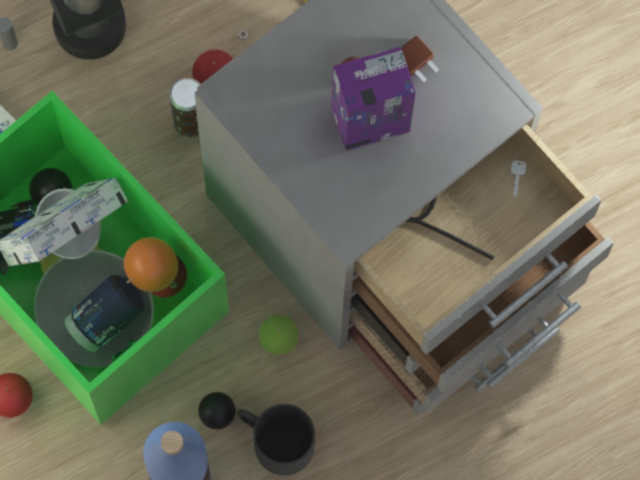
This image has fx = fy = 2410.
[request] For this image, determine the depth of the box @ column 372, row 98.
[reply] 311 centimetres
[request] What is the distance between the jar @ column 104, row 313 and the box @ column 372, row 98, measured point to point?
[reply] 67 centimetres
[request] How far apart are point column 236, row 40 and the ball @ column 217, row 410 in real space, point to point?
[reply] 61 centimetres
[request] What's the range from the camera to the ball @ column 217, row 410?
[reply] 359 centimetres
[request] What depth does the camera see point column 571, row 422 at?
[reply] 365 centimetres
